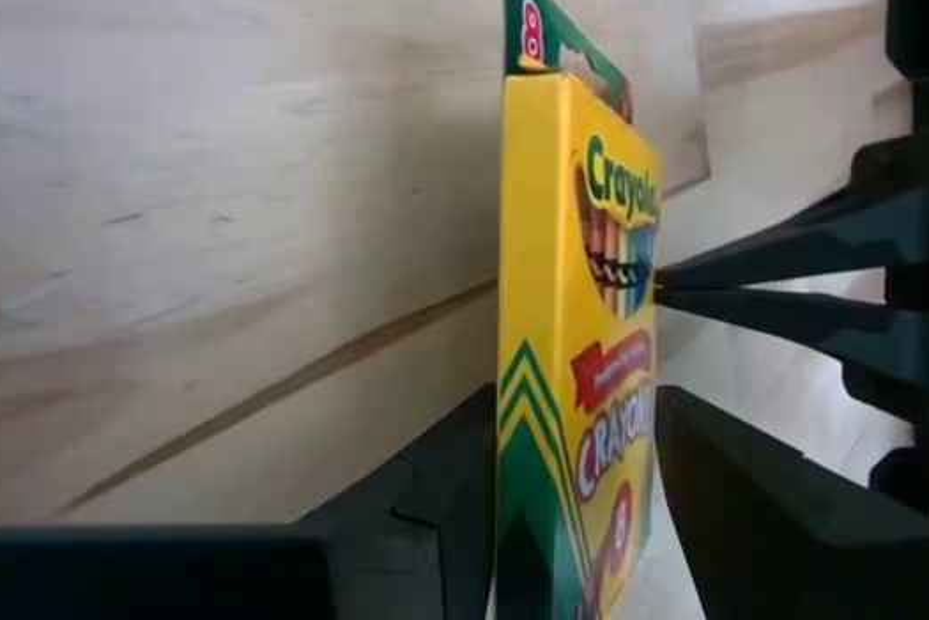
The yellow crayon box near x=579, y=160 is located five centimetres from the end effector's fingertips.
